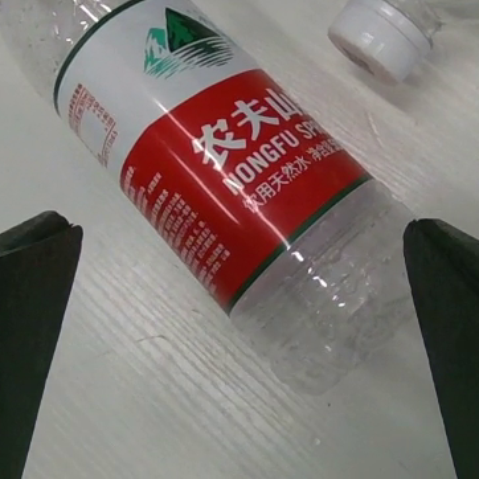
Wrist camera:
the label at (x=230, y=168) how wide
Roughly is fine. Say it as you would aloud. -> Six centimetres
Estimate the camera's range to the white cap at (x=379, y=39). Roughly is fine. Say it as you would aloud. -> Seventeen centimetres
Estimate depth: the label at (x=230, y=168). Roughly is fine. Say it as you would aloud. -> Sixteen centimetres
